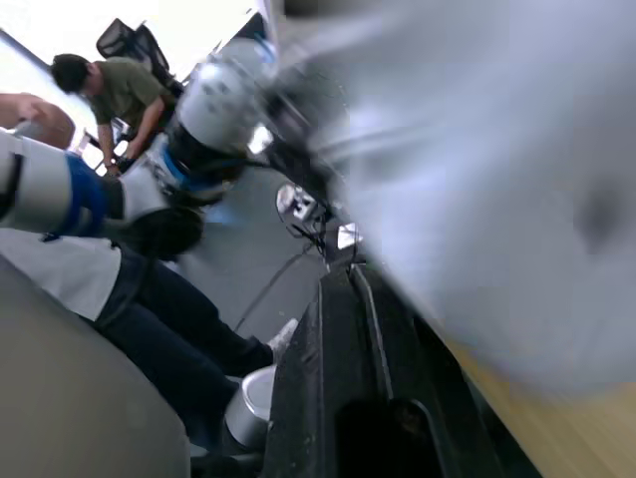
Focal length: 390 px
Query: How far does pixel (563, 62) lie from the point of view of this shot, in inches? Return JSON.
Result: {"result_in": 3.3}
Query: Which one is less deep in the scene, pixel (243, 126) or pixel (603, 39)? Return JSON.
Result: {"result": "pixel (603, 39)"}
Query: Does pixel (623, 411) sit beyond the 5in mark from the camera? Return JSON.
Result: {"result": false}
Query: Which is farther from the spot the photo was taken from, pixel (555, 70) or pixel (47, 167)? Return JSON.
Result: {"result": "pixel (47, 167)"}
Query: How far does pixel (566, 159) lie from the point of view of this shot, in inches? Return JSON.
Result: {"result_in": 2.7}
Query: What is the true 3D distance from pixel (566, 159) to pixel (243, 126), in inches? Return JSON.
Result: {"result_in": 9.5}
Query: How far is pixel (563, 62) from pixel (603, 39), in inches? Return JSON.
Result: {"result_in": 0.3}
